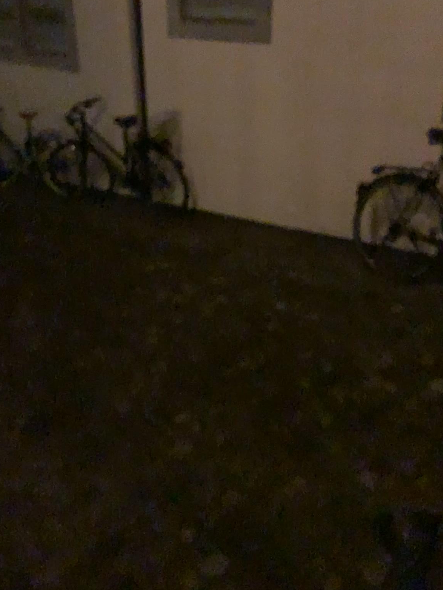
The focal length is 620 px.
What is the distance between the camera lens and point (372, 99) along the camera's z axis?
415cm

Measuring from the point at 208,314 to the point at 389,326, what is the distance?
1.10 meters

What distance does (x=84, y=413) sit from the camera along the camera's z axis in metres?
2.98

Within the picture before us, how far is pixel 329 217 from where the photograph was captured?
4.75m

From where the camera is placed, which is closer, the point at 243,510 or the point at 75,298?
the point at 243,510

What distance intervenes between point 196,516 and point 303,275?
2342mm

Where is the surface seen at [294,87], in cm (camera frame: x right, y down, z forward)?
(55, -155, 454)

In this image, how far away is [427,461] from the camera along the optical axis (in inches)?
98.4

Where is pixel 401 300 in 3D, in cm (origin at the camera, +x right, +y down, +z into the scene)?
(113, 4, 386)

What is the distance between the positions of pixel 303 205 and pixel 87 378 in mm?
2410

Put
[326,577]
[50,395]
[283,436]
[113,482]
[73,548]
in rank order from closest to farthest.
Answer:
[326,577] → [73,548] → [113,482] → [283,436] → [50,395]

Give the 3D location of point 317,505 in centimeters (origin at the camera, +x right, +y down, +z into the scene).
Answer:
(36, 78, 234)

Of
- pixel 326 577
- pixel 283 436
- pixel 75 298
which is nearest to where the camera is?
pixel 326 577

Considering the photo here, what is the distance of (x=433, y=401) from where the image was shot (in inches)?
114

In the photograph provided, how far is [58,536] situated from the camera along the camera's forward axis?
227 centimetres

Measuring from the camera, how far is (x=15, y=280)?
14.8 feet

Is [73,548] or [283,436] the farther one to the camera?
[283,436]

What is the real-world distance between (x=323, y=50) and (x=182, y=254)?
1.86 m

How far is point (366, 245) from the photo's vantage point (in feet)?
15.1

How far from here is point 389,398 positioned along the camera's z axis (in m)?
2.93

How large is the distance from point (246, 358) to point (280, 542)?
129 cm

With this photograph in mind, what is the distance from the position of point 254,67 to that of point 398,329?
2.42m
